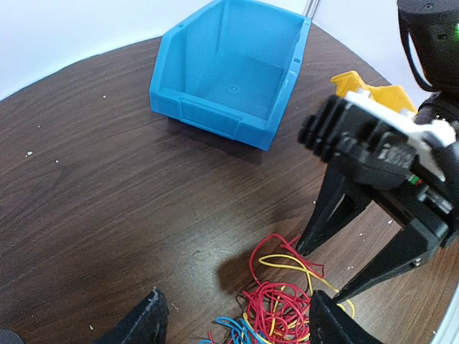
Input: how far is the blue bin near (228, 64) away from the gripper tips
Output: The gap is 0.39 m.
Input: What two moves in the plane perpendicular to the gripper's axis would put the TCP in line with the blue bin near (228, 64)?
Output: You'd move 0.02 m left and 0.11 m up.
